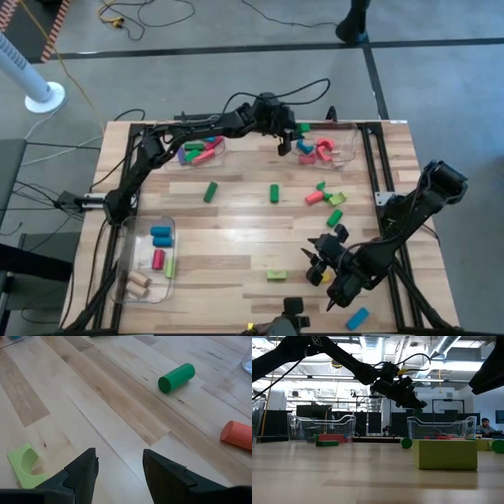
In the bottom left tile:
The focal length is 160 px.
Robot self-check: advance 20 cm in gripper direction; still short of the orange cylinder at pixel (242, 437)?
no
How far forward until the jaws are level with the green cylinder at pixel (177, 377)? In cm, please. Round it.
19 cm
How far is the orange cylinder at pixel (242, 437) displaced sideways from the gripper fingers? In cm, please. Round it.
right by 17 cm
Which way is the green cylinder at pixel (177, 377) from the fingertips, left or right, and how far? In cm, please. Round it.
right by 11 cm
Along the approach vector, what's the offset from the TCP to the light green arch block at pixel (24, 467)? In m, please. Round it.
0.08 m
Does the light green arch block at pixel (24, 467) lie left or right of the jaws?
left
